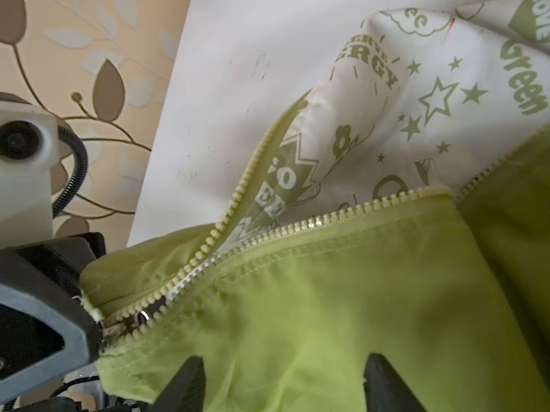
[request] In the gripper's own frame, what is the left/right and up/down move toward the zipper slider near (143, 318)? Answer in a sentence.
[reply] The gripper should go 6.5cm to the left and 2.4cm down.
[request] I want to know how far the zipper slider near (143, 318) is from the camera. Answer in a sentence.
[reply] Its depth is about 14.3cm.
